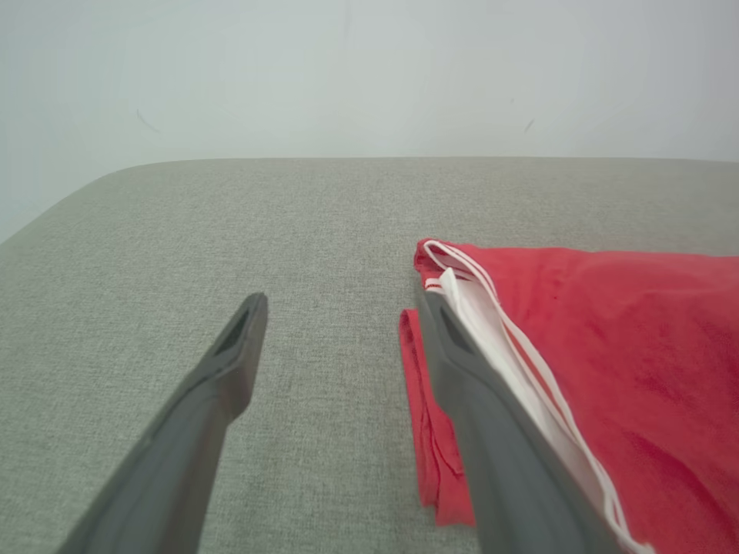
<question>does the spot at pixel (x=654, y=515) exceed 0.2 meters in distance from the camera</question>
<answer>No.</answer>
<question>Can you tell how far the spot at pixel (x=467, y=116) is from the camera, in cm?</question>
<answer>57.2 centimeters.</answer>
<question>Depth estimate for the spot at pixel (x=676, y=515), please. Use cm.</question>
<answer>12.4 centimeters.</answer>
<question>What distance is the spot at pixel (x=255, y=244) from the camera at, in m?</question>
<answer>0.274 meters.</answer>
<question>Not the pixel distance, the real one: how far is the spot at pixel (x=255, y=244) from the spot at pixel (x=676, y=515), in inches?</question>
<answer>10.4 inches.</answer>
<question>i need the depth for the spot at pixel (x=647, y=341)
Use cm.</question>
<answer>16.5 centimeters.</answer>
